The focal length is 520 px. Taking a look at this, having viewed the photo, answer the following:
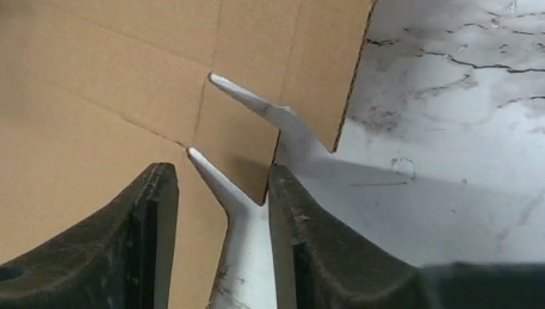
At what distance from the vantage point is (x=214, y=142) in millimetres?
176

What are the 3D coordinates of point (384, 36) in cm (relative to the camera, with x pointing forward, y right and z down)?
(14.0, 3.0, -3.2)

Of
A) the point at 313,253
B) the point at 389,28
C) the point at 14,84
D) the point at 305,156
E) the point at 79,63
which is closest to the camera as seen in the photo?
the point at 313,253

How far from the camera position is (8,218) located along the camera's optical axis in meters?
0.244

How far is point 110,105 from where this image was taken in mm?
194

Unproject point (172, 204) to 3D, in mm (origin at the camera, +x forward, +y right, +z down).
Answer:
(131, -25, 12)

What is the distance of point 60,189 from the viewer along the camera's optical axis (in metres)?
0.221

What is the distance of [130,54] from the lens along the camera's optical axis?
18.2 centimetres

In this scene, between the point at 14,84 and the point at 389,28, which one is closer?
the point at 389,28

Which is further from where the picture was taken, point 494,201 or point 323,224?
point 494,201

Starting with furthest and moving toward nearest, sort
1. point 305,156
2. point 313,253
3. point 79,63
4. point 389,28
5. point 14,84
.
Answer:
point 14,84 → point 79,63 → point 305,156 → point 389,28 → point 313,253

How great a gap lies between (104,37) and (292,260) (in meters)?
0.136

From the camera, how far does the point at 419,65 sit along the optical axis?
0.139 m

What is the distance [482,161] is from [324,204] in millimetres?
48

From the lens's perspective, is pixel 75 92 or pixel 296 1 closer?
pixel 296 1

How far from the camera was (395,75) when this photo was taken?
5.60 inches

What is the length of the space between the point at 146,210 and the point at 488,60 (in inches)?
3.56

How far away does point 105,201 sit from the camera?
0.209 meters

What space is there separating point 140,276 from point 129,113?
114 mm

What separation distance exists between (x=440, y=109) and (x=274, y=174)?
0.047 metres

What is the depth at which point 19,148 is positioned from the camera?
22.6 centimetres

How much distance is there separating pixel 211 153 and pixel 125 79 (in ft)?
0.143

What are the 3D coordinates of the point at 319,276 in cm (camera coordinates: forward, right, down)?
(7.4, 0.6, 1.7)
